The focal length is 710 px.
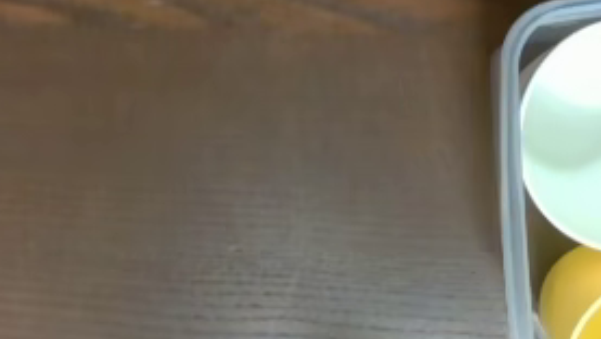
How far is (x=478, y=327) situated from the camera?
326mm

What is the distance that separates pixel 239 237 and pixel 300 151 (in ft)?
0.16

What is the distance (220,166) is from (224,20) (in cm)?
6.5

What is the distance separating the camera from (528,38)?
218 mm

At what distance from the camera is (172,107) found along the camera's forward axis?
1.066 ft

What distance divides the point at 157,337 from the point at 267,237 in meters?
0.07

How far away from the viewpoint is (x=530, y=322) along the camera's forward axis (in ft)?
0.75

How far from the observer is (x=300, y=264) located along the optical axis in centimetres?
33.0

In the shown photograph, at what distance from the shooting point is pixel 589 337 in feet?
1.03

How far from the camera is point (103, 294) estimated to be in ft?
1.12

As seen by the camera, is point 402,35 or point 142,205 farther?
point 142,205

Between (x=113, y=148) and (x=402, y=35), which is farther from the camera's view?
(x=113, y=148)

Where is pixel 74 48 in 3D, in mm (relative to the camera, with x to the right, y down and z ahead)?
(-97, -53, 325)

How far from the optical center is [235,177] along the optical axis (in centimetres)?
32.7

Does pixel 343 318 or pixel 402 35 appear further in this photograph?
pixel 343 318

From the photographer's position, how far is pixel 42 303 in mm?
345

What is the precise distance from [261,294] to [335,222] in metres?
0.05

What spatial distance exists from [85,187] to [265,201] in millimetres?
81

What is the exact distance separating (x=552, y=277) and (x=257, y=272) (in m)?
0.13

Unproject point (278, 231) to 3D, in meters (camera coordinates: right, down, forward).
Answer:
(-0.009, 0.028, 0.329)

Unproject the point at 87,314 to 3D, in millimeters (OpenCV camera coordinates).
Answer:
(-96, 67, 344)
